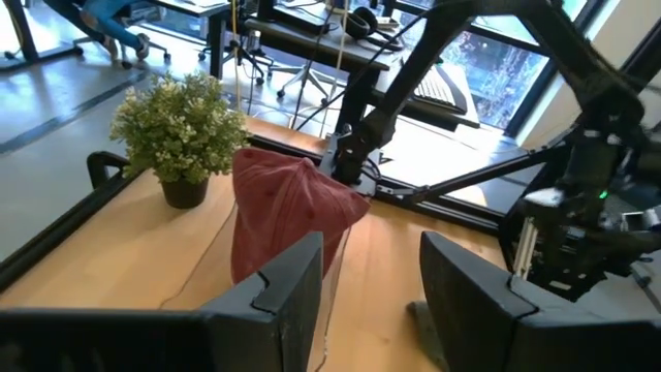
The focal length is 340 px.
Prompt: Along the approach direction, how far is the dark red cap past the fingertips (centimeters)? No need to be exact.
Response: About 27 cm.

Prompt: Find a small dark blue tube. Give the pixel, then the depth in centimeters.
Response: The camera can't see the small dark blue tube from here.

Prompt: Can the camera see the potted plant right now? (Y/N)
Response: Y.

